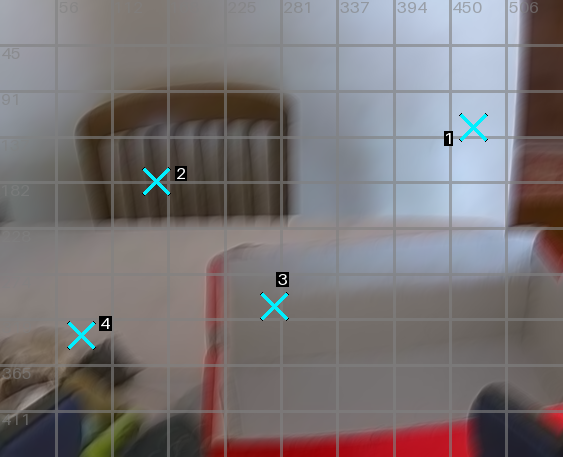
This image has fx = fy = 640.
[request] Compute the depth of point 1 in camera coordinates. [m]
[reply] 1.45
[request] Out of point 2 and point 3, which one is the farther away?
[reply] point 2
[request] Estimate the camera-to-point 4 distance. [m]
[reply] 0.61
